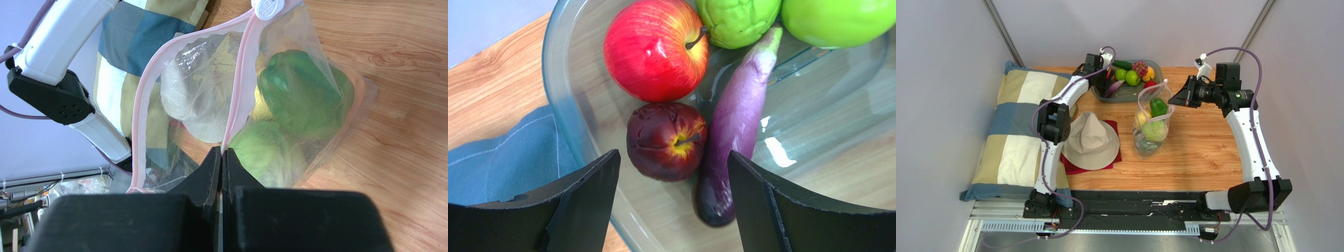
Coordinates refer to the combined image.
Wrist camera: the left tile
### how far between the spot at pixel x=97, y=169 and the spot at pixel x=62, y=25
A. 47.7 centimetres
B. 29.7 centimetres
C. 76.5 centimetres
C

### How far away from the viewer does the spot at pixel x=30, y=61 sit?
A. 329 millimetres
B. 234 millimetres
A

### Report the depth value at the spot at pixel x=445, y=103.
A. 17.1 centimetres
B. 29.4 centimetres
B

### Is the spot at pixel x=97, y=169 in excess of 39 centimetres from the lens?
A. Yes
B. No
A

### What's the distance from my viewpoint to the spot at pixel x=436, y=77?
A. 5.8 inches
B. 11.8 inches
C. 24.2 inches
B

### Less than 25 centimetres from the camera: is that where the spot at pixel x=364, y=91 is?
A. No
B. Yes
A

